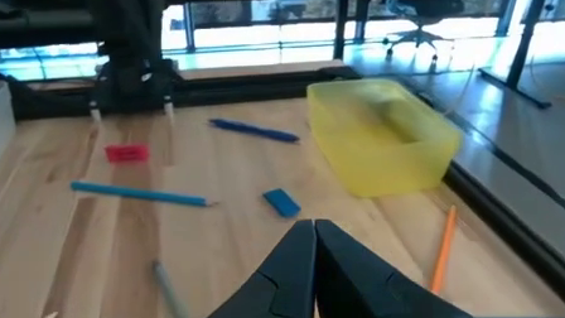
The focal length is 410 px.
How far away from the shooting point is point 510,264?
36.7cm

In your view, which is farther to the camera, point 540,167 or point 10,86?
point 540,167

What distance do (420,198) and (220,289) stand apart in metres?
0.244

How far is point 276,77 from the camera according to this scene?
0.727 m

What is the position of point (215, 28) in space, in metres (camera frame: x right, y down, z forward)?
(-0.569, -1.101, 3.463)

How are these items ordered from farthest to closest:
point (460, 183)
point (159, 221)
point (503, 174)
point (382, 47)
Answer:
point (382, 47), point (503, 174), point (460, 183), point (159, 221)

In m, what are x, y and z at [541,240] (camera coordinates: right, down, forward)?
(0.238, 0.075, 0.374)

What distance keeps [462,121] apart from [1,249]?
272.3 cm

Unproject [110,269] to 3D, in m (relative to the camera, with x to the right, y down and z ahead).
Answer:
(-0.151, 0.097, 0.355)

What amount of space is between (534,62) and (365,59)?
1505 millimetres

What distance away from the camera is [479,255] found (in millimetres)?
376

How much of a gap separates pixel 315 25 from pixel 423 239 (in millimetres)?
3432

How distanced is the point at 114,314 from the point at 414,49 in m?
3.907

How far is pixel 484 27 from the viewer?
3780mm

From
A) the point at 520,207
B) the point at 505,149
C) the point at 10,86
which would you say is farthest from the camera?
the point at 505,149

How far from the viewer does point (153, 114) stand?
634mm

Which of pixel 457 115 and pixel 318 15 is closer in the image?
pixel 457 115

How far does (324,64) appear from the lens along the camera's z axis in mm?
823

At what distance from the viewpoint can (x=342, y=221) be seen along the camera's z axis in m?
0.416

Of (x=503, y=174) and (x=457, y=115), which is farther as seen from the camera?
(x=457, y=115)

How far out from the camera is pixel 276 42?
141.61 inches

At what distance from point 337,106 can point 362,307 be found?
0.520 metres

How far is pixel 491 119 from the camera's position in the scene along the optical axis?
269.3cm
